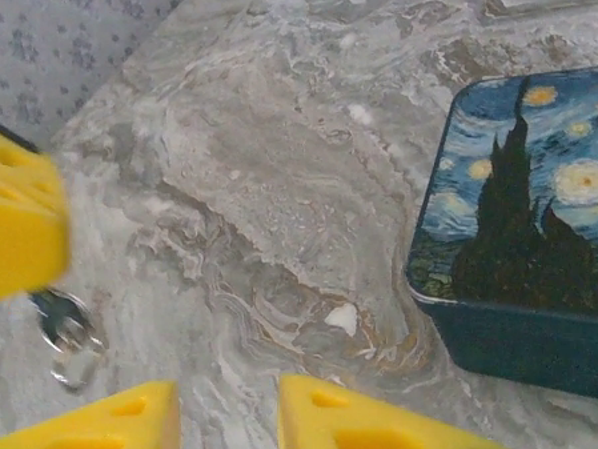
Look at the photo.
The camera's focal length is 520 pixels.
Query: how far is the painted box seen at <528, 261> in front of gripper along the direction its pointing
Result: approx. 98 millimeters
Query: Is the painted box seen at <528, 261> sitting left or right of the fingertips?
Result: right
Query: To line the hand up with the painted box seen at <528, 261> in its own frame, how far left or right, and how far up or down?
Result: 115 millimeters right, then 30 millimeters down
